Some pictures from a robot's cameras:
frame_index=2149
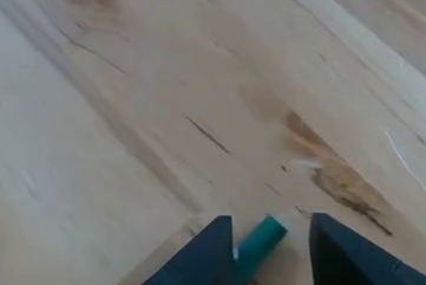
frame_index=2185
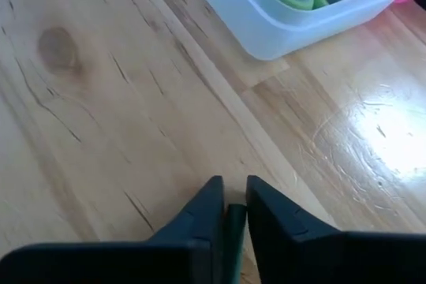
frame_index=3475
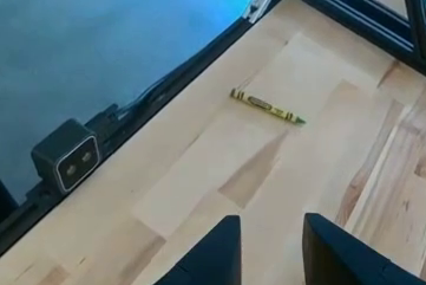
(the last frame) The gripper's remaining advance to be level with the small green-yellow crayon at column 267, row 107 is 34.7 cm.
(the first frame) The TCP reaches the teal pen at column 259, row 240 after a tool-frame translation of 0.3 cm left, 0.8 cm down and 0.7 cm forward.
